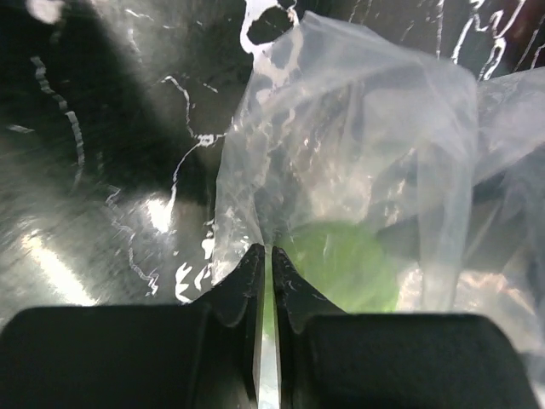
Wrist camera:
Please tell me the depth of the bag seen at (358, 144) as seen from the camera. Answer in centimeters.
Approx. 17.9 centimeters
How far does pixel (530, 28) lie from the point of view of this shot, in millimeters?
Approx. 224 millimeters
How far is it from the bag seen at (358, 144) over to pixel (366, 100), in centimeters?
Approx. 2.4 centimeters
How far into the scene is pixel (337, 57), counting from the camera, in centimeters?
Approx. 13.2 centimeters
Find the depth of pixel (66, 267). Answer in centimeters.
Approx. 11.8 centimeters
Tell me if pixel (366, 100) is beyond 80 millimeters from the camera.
Yes
